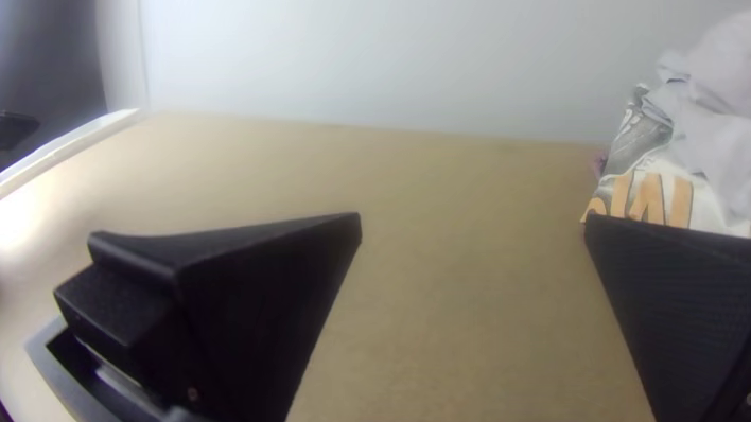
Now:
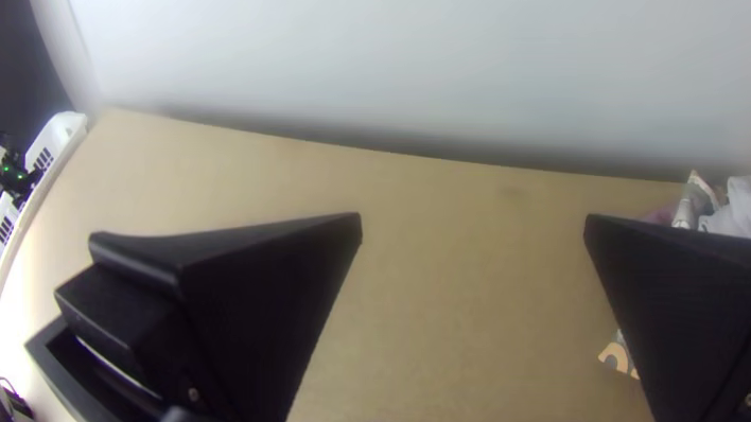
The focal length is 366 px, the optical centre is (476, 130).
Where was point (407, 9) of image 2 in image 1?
[431, 32]
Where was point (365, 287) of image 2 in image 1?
[377, 185]
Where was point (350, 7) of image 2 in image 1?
[390, 33]
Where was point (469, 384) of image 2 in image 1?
[456, 238]
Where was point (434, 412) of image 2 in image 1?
[418, 256]
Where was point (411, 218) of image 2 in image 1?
[422, 156]
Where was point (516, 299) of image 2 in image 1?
[504, 194]
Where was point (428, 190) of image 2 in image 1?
[438, 145]
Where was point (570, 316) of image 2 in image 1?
[553, 204]
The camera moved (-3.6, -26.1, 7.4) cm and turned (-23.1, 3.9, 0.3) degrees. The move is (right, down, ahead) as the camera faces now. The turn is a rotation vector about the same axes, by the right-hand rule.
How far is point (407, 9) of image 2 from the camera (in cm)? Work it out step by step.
Match in image 1: (431, 32)
Lens distortion: too large to triangulate
Estimated depth: about 44.6 cm
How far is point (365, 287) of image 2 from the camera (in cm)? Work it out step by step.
Match in image 1: (377, 185)
Lens distortion: too large to triangulate
Estimated depth: about 33.0 cm
